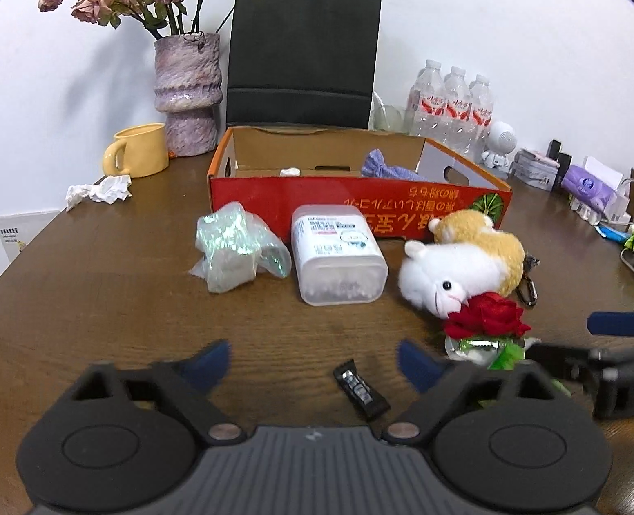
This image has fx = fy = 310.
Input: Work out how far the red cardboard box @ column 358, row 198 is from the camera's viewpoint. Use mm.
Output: 270mm
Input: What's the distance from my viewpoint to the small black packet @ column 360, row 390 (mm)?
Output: 163mm
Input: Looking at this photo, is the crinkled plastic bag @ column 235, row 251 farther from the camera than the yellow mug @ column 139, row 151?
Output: No
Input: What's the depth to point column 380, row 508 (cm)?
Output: 3.7cm
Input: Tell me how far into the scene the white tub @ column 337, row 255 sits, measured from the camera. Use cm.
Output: 21.1cm
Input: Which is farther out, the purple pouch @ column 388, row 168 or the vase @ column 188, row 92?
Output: The vase
